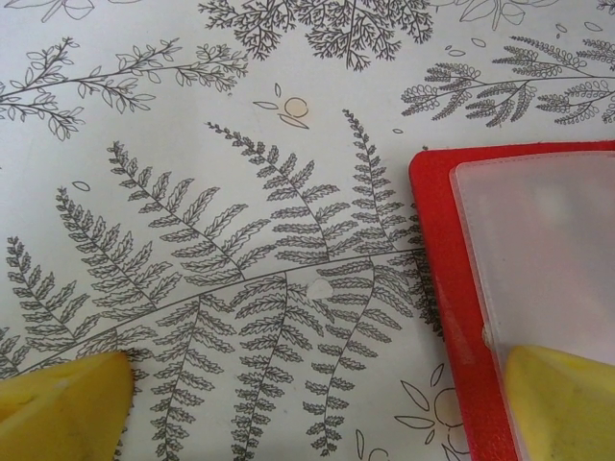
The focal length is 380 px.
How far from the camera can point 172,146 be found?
113 millimetres

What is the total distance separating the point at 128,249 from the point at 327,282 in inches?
2.23

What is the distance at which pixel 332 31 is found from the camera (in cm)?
12.8

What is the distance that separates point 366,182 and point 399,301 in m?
0.037

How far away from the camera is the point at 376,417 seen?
100 mm

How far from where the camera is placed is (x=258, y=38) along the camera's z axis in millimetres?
125

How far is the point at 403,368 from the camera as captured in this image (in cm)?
10.4

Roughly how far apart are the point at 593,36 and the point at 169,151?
159mm

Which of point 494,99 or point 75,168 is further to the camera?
point 494,99

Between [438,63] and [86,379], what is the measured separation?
0.138 metres

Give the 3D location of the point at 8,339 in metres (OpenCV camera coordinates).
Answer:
(-0.078, 0.028, 0.096)

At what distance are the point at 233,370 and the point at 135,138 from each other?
7.3cm

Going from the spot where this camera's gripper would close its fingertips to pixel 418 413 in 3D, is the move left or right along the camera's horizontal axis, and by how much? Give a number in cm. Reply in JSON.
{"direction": "right", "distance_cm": 2.8}

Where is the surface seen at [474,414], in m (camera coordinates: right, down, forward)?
(0.042, 0.047, 0.095)

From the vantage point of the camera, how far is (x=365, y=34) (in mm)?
130

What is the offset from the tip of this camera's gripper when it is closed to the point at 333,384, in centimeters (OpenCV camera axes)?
(0.4, 0.7, 0.7)

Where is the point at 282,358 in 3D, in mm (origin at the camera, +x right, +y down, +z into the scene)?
(-8, 35, 101)

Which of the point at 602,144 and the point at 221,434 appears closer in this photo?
the point at 221,434

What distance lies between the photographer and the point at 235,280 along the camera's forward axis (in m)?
0.105

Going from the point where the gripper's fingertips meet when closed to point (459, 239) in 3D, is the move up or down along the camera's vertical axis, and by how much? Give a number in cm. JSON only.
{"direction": "up", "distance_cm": 3.2}

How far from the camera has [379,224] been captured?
0.372ft

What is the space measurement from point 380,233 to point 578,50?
0.106 m

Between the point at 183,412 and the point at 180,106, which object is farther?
the point at 180,106

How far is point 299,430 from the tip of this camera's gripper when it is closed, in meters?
0.019

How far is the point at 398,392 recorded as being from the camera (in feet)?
0.335
